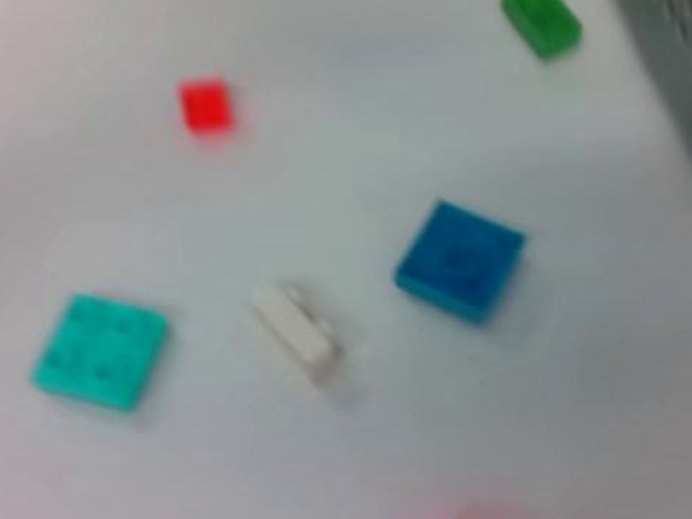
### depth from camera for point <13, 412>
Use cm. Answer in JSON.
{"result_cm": 26.5}

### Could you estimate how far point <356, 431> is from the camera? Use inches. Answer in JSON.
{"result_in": 10.0}

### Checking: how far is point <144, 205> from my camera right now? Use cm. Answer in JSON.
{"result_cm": 30.0}

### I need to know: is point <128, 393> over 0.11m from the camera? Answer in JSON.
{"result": true}

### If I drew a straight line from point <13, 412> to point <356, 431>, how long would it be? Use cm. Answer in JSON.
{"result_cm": 10.3}

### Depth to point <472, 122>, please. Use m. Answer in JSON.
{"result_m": 0.307}

